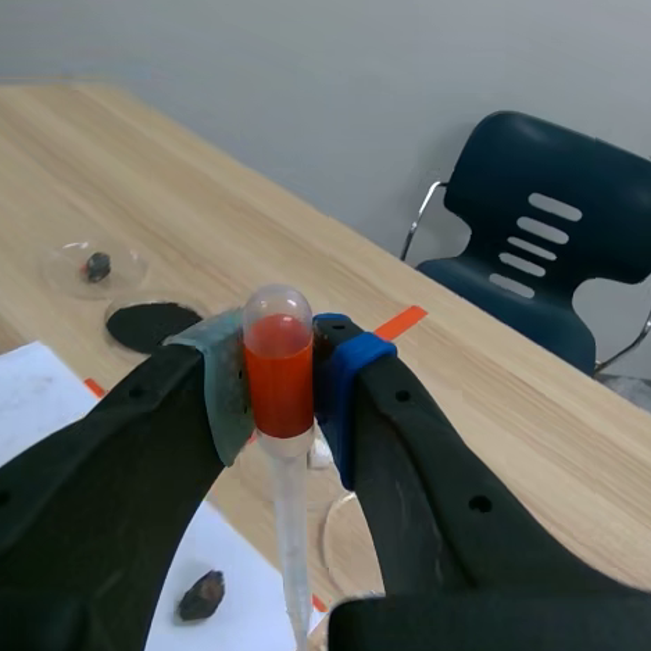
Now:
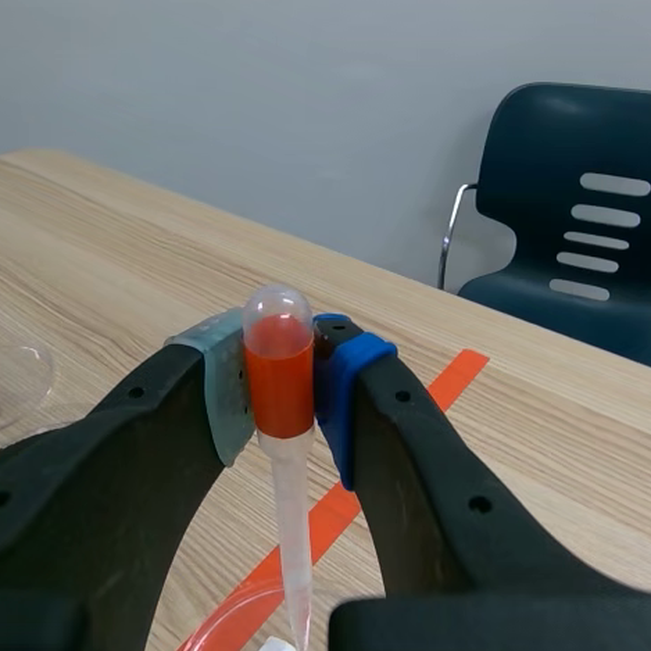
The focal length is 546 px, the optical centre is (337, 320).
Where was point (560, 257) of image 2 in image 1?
[501, 256]
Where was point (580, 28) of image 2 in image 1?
[555, 75]
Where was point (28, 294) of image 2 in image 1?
[118, 210]
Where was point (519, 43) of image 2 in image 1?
[505, 75]
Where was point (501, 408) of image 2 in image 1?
[428, 342]
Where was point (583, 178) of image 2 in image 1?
[531, 196]
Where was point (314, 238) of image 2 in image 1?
[304, 198]
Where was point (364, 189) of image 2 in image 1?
[355, 166]
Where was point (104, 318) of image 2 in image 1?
[175, 238]
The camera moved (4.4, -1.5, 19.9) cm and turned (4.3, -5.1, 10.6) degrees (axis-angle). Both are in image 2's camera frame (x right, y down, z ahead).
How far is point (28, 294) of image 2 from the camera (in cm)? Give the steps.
In image 1: (118, 210)
Lens distortion: small
Without the rotation = (118, 210) rotated by (-4.3, 5.1, -10.6) degrees = (162, 291)
Parallax in x = 162 - 28 = 134 px
Pixels from centre = 162 - 337 = -175 px
Depth = (focal length * move right - pixels from centre * move ahead) / parallax = (546 * 4.4 - (-175) * 19.9) / 134 = (2402.4 - (-3482.5)) / 134 = 5884.9 / 134 = 43.9 cm
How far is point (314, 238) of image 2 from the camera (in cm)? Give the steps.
In image 1: (304, 198)
Lens distortion: small
Without the rotation = (304, 198) rotated by (-4.3, 5.1, -10.6) degrees = (335, 244)
Parallax in x = 335 - 314 = 21 px
Pixels from centre = 335 - 337 = -2 px
Depth = (focal length * move right - pixels from centre * move ahead) / parallax = (546 * 4.4 - (-2) * 19.9) / 21 = (2402.4 - (-39.8)) / 21 = 2442.2 / 21 = 116.3 cm
